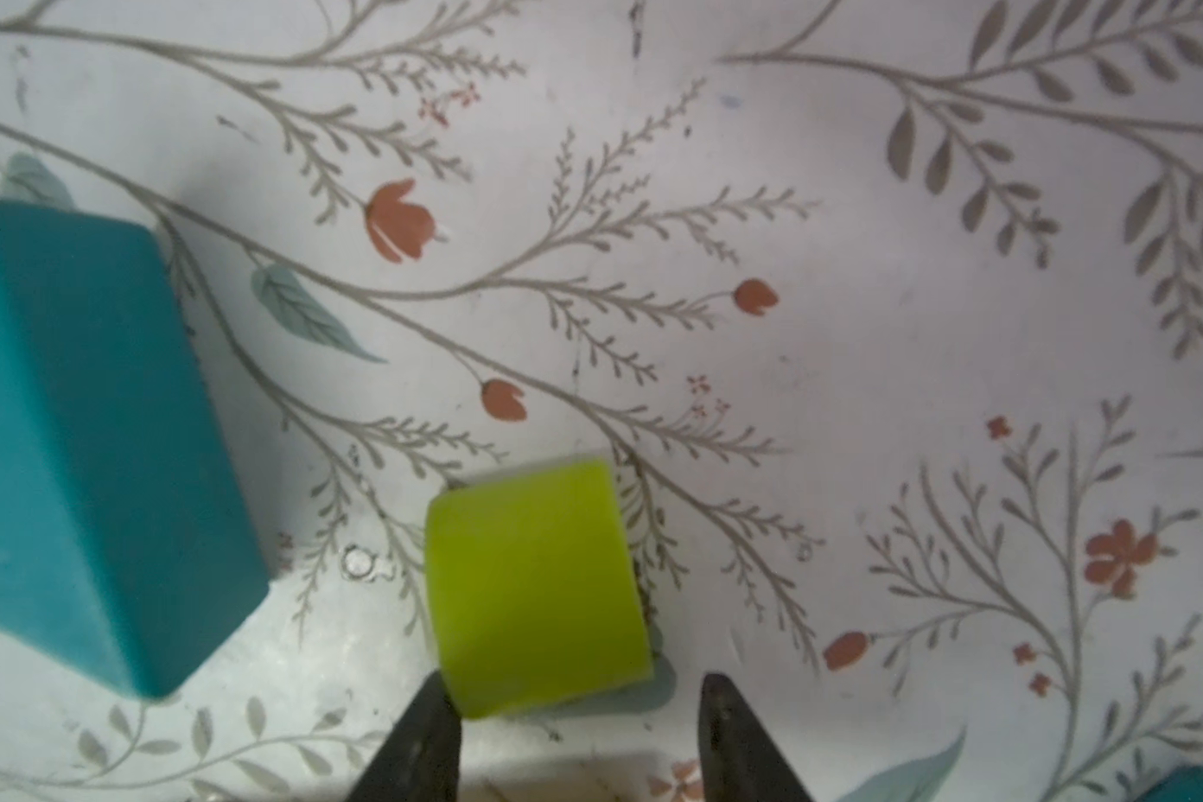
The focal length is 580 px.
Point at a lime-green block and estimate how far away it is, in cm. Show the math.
Location: (531, 587)
Endpoints: (431, 613), (631, 568)
Apparent size = √((631 - 431)² + (613 - 568)²) = 205 px
Real size ≈ 3.1 cm
Depth = focal length × real size / apparent size = 580 × 3.1 / 205 = 8.8 cm
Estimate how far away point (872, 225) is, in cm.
9.5
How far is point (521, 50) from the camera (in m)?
0.090
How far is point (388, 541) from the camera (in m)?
0.099
